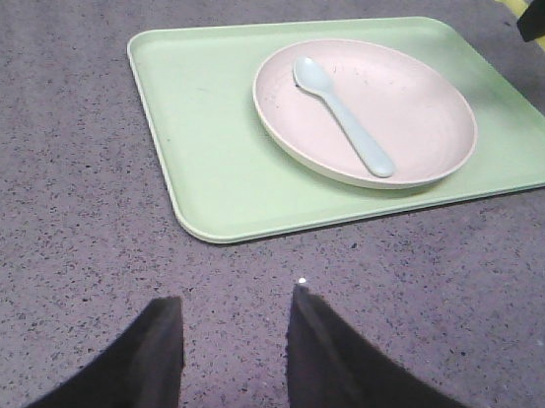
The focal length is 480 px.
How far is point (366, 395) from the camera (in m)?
0.07
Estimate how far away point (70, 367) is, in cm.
28.1
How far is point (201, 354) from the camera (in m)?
0.30
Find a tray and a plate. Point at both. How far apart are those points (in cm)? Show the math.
Tray: at (238, 189), depth ≈ 38.2 cm
Plate: at (422, 120), depth ≈ 45.6 cm
Difference across the image ≈ 18.6 cm
Depth difference = 45.6 - 38.2 = 7.4 cm
Distance = √(difference across the image² + depth difference²) = √(18.6² + 7.4²) = 20.0 cm
